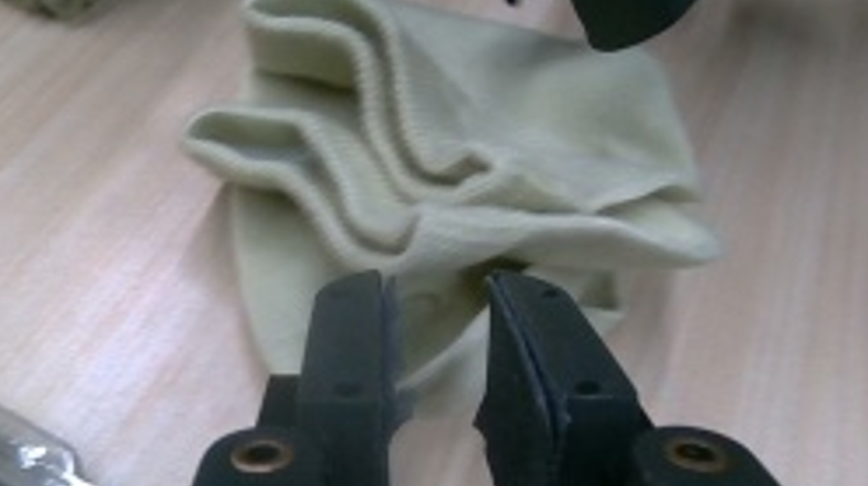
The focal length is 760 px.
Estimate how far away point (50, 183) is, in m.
0.147
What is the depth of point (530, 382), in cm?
7.9
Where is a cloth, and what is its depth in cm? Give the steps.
Position in the image: (439, 148)
Endpoints: (186, 151), (695, 265)
Size in pixels = √((695 - 186)² + (265 - 151)²) = 522 px
Actual size ≈ 8.8 cm
Distance from the camera = focal length · actual size / size in pixels = 760 · 8.8 / 522 = 12.8 cm
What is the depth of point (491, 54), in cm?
15.1
